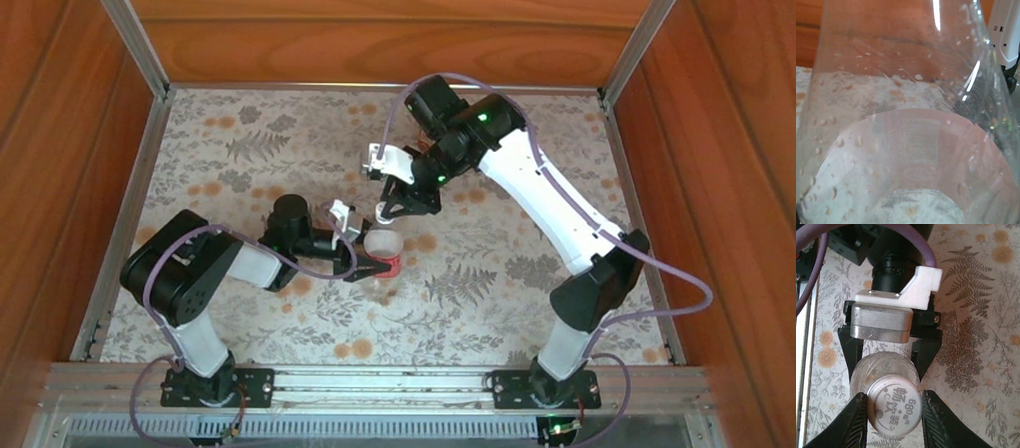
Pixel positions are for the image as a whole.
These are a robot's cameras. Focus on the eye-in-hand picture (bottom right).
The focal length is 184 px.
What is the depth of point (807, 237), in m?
0.088
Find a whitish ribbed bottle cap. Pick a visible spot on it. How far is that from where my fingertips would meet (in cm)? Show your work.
Where the fingertips would meet: at (894, 400), depth ≈ 9.6 cm
Whitish ribbed bottle cap: at (894, 407), depth ≈ 9.2 cm
Forward = object depth - fingertip depth = 9.2 - 9.6 = -0.4 cm
Right of the fingertips ≈ 0.0 cm
Down from the fingertips ≈ 0.2 cm
Total distance = √(forward² + right² + down²) = √((-0.4)² + 0.0² + 0.2²) = 0.4 cm
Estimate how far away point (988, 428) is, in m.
0.316
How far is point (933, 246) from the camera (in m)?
0.386
